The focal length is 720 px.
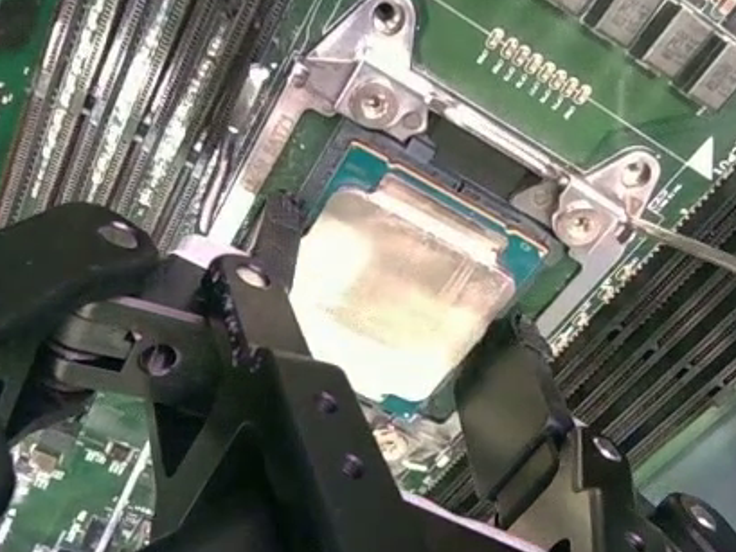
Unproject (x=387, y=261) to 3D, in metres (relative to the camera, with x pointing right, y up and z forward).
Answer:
(0.004, 0.003, 0.143)

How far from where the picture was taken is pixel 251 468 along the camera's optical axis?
0.09 metres

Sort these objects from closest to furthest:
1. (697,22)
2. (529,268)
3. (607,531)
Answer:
(607,531), (697,22), (529,268)

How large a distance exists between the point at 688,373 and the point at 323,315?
0.09 meters

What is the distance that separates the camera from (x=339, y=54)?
128 mm

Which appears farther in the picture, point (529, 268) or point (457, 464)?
point (457, 464)

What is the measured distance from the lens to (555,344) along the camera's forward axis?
0.16 metres

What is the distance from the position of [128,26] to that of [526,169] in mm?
77

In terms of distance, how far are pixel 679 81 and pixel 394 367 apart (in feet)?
0.26

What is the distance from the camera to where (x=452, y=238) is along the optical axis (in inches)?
5.54

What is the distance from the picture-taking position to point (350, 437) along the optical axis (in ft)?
0.27

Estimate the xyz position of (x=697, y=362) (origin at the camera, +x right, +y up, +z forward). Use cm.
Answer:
(7.5, -2.0, 16.3)

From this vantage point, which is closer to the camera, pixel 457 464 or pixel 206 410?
pixel 206 410

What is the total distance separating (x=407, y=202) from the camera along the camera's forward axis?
5.42 inches

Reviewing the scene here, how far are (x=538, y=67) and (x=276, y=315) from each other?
0.216 feet

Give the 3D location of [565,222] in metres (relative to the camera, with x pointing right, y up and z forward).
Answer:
(0.038, 0.010, 0.138)

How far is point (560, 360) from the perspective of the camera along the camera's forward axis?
0.535 ft

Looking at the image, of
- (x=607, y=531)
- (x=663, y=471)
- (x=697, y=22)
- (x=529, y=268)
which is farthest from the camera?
(x=663, y=471)

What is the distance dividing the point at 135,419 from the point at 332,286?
6.8cm

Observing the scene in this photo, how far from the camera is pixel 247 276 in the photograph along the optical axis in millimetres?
111

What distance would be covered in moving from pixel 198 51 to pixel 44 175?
0.132 feet

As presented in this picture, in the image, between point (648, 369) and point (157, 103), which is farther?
point (648, 369)

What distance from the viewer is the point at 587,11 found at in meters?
0.12
